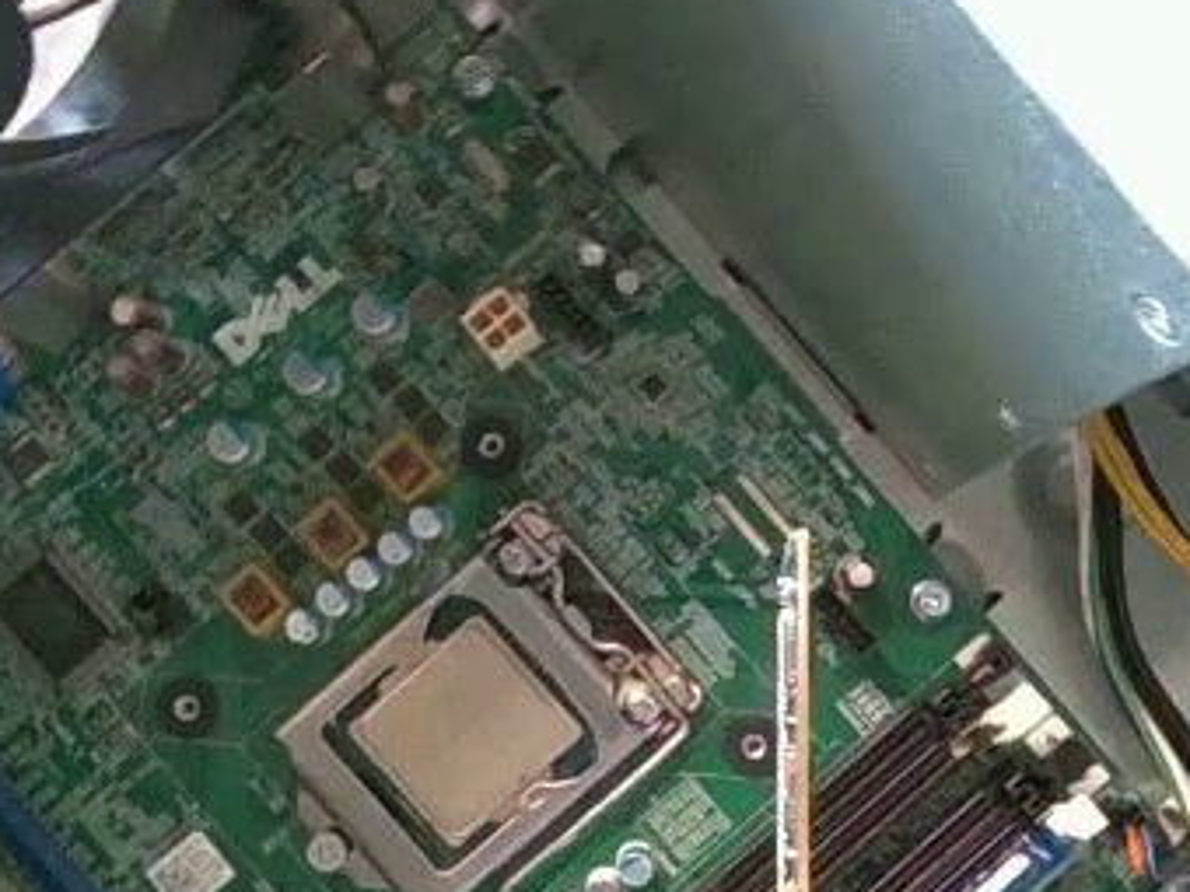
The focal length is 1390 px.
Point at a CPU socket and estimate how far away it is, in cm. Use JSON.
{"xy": [474, 743], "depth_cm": 25.4}
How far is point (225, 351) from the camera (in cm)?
26.1
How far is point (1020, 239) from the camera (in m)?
0.15
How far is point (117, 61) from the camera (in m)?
0.20
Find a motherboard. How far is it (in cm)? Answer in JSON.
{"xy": [183, 830], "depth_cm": 25.8}
